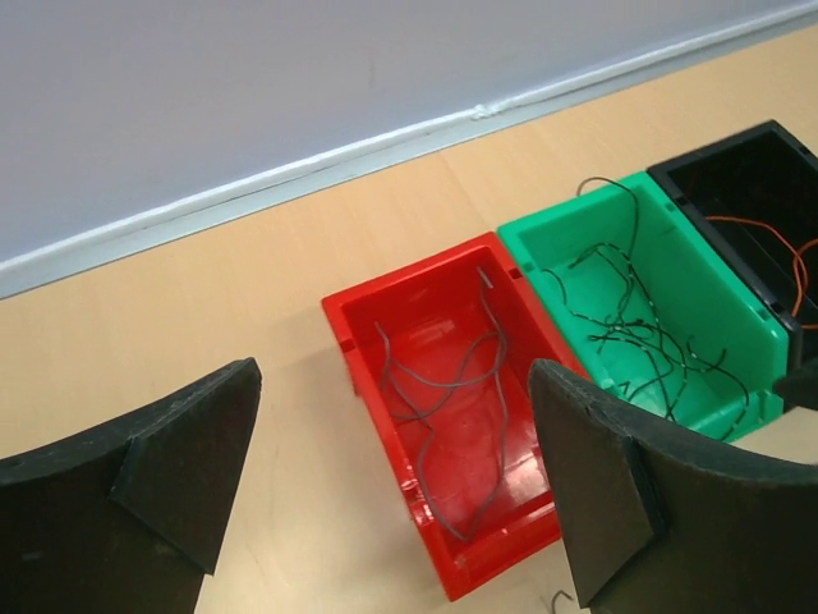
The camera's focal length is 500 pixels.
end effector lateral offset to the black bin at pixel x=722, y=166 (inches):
right 10
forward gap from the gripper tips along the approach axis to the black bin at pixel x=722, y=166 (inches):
10
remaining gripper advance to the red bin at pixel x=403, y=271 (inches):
5
